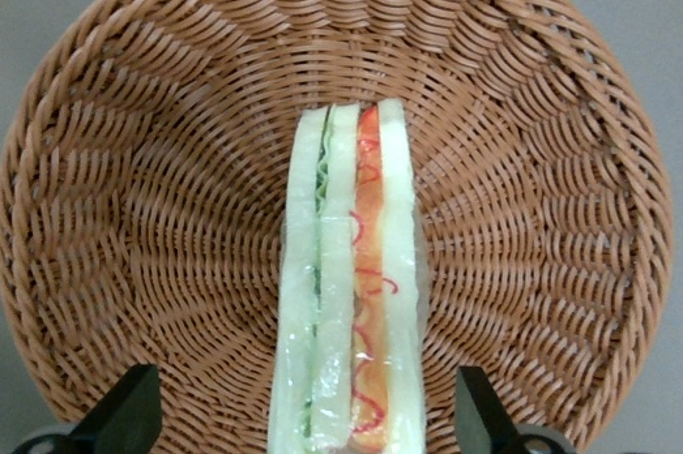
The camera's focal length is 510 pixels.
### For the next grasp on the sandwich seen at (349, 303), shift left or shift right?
right

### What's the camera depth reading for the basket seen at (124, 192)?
about 25.7 centimetres

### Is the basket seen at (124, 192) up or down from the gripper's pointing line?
up

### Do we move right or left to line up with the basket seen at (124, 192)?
left

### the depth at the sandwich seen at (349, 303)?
about 17.8 centimetres

